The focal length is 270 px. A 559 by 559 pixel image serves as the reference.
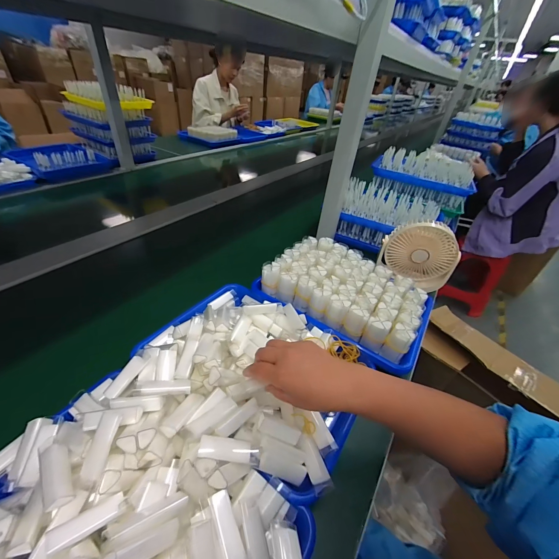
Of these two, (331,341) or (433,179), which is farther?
(433,179)

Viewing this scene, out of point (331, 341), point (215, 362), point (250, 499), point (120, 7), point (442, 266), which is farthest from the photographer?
point (120, 7)

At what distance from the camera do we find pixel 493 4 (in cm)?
133.6

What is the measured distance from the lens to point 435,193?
0.86m

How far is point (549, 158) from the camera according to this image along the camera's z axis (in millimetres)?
1048

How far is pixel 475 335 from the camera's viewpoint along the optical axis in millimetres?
867

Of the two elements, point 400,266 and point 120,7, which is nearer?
point 400,266

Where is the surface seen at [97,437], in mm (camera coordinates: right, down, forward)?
(-183, 158, 271)

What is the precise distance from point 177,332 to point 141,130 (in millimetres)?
1152

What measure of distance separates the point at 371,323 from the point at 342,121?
17.03 inches

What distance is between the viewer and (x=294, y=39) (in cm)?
189.9

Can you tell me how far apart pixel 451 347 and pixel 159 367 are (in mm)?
797

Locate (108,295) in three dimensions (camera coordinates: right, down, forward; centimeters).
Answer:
(-62.1, 6.0, 97.7)

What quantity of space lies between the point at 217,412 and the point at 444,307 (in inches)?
35.42

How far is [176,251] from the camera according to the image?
1.13 m

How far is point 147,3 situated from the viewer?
1.61 m

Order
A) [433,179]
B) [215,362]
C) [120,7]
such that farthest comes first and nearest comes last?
[120,7]
[433,179]
[215,362]

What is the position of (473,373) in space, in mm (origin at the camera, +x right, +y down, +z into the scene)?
(543, 262, 754)

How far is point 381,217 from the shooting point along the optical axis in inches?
29.25

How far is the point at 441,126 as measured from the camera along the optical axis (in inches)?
72.25

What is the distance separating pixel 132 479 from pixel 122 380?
116mm

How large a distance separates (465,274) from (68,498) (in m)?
1.76

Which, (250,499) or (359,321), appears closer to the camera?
(250,499)
